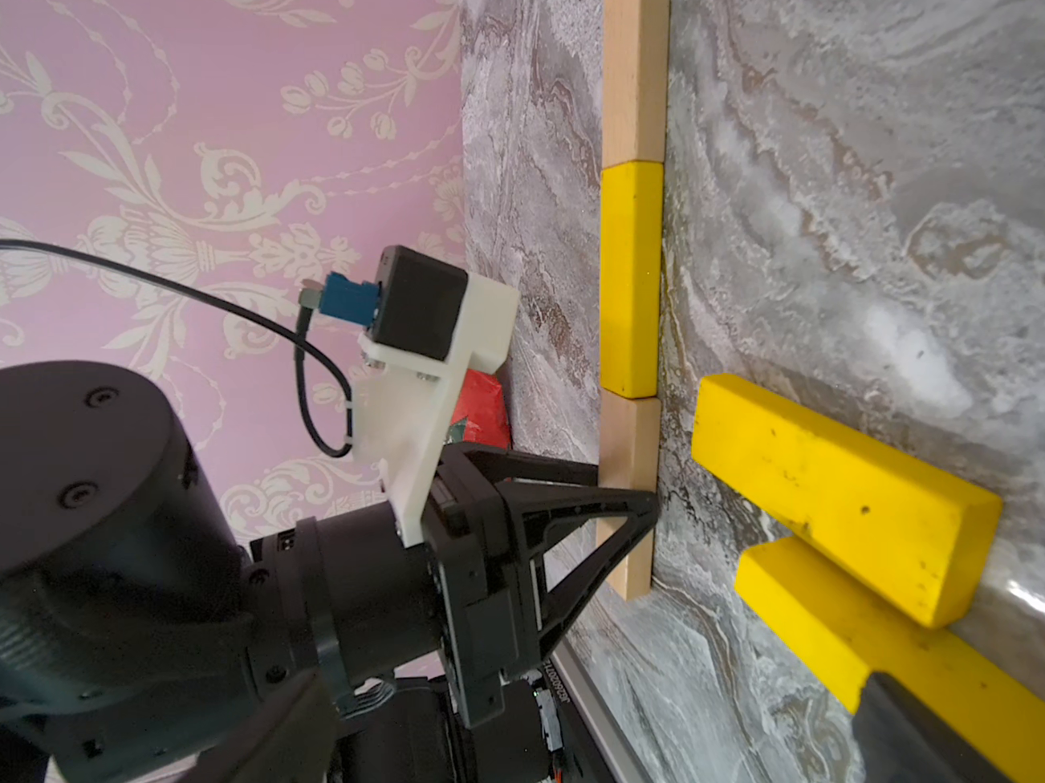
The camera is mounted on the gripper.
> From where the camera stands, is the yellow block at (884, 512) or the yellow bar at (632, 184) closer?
The yellow block.
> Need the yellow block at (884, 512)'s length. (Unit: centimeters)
8.8 centimeters.
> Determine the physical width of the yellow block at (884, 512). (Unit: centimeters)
3.0 centimeters.
